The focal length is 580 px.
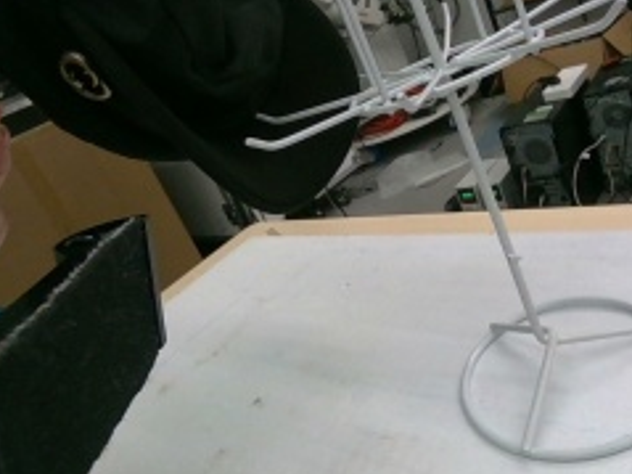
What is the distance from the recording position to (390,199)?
246.4 centimetres

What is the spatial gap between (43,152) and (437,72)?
201.1 centimetres

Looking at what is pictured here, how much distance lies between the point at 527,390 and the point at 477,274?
151mm

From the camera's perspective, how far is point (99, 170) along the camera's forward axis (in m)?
2.135

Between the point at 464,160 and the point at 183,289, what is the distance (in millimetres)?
1968

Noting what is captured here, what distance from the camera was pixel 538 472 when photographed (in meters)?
0.299

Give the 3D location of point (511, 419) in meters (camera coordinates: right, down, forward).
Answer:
(0.116, 0.108, 0.336)

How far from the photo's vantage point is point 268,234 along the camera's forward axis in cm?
80.6

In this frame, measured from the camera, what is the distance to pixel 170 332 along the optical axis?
66.0cm

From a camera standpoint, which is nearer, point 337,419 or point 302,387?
point 337,419

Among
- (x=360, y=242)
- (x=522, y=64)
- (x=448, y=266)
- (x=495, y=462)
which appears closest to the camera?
(x=495, y=462)

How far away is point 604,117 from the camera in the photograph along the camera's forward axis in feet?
5.287

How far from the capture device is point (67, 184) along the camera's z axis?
2.055 meters

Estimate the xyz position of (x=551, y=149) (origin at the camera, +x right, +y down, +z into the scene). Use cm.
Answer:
(66.8, -24.7, 157.4)

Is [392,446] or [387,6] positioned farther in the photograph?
[387,6]

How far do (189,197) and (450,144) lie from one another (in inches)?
50.07

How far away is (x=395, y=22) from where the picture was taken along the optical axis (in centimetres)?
284.3
